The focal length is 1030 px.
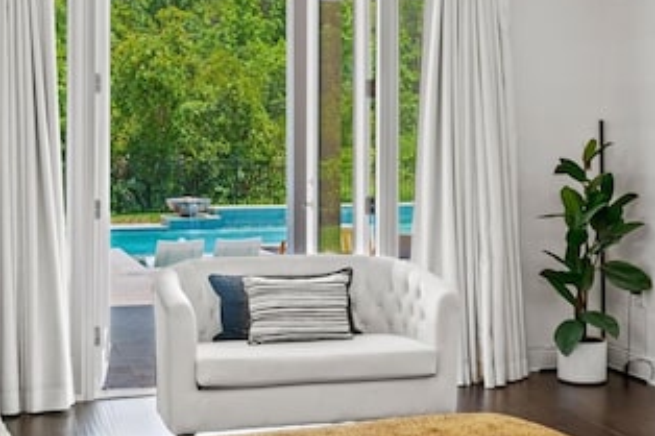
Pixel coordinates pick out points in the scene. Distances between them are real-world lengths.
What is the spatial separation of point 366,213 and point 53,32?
2000mm

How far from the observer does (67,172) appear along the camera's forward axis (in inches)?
208

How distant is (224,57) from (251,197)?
64.4 inches

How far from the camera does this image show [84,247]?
531cm

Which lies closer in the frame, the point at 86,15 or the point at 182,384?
the point at 182,384

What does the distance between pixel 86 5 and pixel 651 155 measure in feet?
10.4

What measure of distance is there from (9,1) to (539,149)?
307 centimetres

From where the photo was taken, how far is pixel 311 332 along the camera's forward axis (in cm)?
450

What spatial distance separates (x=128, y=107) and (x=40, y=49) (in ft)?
21.4

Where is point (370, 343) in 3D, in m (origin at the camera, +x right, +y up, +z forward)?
(0.18, -0.54, 4.50)

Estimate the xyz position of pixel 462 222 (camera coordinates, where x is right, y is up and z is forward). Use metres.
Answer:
(0.75, -0.02, 5.77)

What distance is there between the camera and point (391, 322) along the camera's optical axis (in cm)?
488

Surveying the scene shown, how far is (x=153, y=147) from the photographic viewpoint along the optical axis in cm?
1158

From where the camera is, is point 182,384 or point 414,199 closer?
point 182,384

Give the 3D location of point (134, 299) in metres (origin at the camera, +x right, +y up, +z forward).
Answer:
(-1.58, -0.66, 8.48)

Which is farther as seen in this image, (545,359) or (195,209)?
(195,209)

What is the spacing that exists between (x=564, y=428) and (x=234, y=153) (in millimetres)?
7570

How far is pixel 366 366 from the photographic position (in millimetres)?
4319

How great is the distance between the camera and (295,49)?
9.20m

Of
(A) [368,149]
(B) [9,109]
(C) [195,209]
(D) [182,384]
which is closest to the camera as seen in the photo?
(D) [182,384]

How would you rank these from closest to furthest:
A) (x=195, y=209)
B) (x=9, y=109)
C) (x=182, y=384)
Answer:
(x=182, y=384) < (x=9, y=109) < (x=195, y=209)

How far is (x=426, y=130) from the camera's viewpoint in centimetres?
574

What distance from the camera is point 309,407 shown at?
14.0 ft
